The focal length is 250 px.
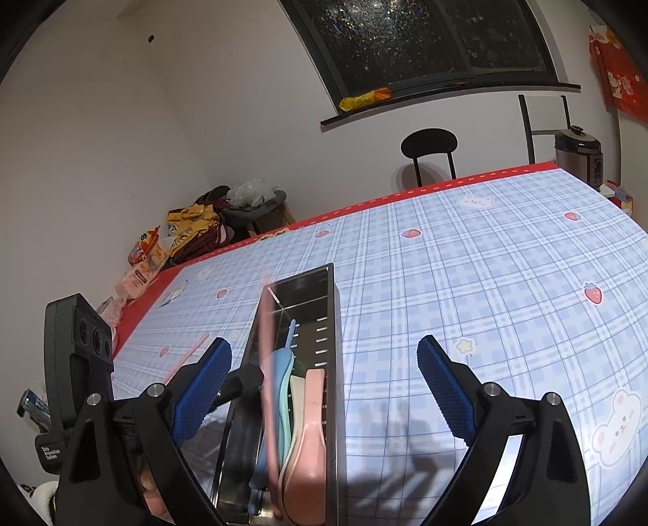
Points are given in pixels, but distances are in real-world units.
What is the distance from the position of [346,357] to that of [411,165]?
3.654ft

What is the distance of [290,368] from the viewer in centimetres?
21.7

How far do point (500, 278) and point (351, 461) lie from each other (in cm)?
22.4

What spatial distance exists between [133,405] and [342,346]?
8.14 inches

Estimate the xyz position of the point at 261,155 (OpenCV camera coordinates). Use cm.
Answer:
(-31.7, -59.4, 118.2)

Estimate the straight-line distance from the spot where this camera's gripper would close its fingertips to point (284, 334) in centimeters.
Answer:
17.0

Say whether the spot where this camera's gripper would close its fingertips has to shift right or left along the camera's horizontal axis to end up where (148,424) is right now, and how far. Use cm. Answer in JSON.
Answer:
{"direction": "left", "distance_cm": 5.2}

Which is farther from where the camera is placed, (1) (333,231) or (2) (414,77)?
(2) (414,77)

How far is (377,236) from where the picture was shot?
386 mm

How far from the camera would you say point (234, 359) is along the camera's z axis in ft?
0.935

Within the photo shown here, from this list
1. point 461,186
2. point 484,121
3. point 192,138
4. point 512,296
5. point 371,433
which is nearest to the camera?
point 371,433

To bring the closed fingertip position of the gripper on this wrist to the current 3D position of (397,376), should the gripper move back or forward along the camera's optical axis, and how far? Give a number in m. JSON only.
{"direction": "forward", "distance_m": 0.060}

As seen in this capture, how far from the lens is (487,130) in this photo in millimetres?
872

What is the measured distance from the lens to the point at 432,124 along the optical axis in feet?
3.069

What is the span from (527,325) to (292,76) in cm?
127.1

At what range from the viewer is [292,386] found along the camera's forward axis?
0.201 m

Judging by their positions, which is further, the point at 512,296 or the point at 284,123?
the point at 284,123

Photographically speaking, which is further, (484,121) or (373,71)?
(373,71)

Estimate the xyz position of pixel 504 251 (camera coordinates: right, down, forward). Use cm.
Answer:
(21.7, -2.1, 23.9)

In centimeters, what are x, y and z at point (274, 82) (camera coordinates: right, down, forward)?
(-23.4, -90.8, 94.6)

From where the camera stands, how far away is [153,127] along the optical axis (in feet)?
3.064

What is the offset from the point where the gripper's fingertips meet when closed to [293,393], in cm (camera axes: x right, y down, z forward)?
(-2.6, 7.0, 6.6)

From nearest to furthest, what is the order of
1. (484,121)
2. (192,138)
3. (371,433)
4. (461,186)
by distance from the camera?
(371,433) < (461,186) < (484,121) < (192,138)

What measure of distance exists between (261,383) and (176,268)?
2.409ft

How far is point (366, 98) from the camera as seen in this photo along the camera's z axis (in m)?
0.917

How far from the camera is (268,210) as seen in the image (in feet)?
3.594

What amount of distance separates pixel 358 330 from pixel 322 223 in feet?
1.030
